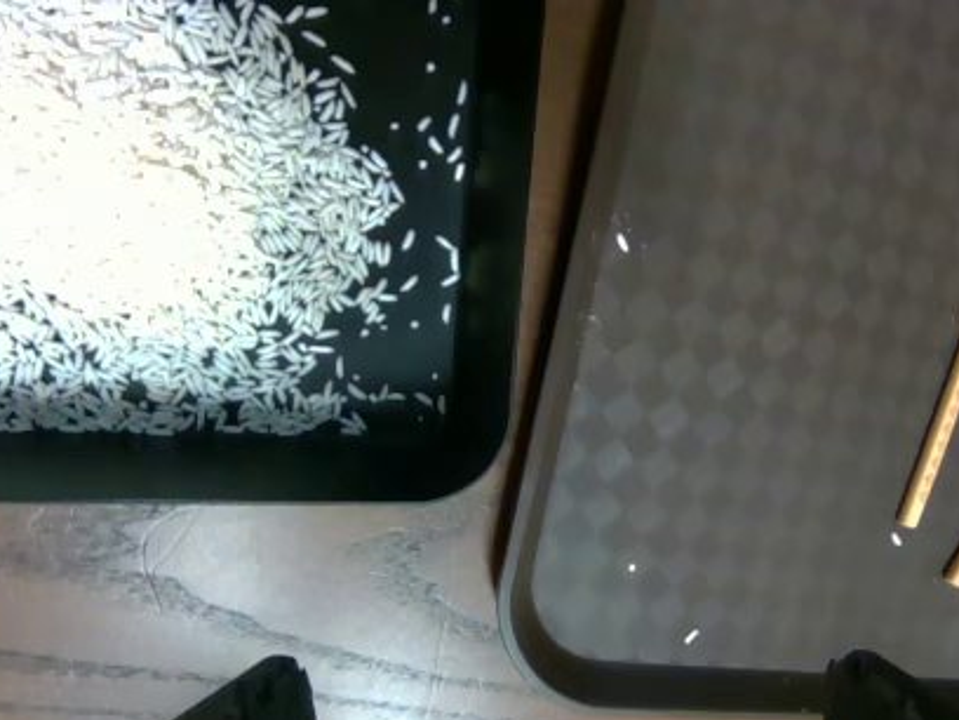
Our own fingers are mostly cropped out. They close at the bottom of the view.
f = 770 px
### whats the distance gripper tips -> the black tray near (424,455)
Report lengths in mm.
146 mm

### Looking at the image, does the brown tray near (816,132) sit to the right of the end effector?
Yes

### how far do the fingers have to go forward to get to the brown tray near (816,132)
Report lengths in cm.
20.5 cm

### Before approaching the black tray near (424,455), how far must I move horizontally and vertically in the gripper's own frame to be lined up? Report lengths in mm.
42 mm to the left / 39 mm down

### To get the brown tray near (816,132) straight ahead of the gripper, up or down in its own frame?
Up

